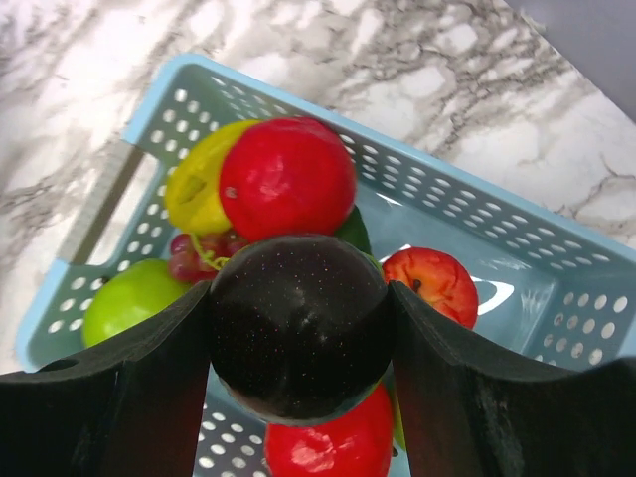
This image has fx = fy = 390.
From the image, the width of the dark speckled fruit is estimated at 0.058 meters.
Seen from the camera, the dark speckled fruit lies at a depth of 0.109 meters.
